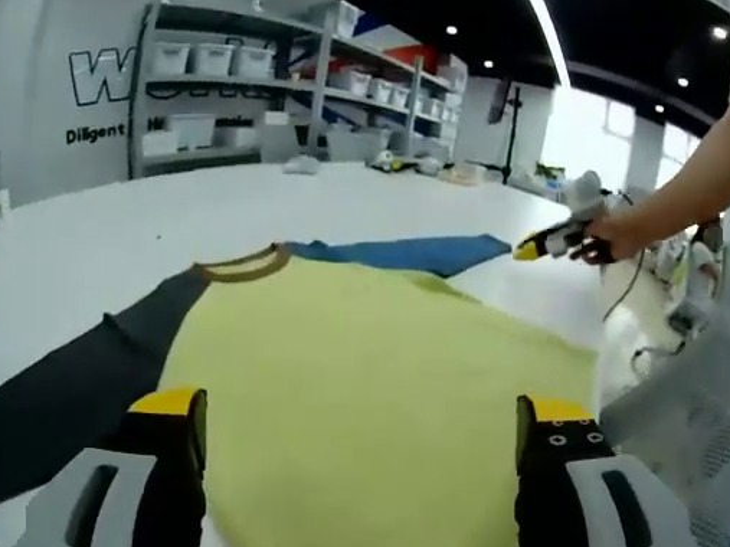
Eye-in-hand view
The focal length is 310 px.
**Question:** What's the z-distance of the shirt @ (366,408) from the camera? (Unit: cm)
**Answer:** I'd estimate 20.5 cm.

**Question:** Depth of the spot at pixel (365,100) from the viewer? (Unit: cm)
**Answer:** Approximately 273.6 cm.

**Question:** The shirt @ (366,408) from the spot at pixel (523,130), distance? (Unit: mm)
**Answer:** Looks like 6162 mm.

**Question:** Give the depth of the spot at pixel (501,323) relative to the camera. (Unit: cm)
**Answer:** Somewhere near 32.8 cm.

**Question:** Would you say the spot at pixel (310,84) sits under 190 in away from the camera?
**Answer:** Yep.

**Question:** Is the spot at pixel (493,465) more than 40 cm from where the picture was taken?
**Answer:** Nope.

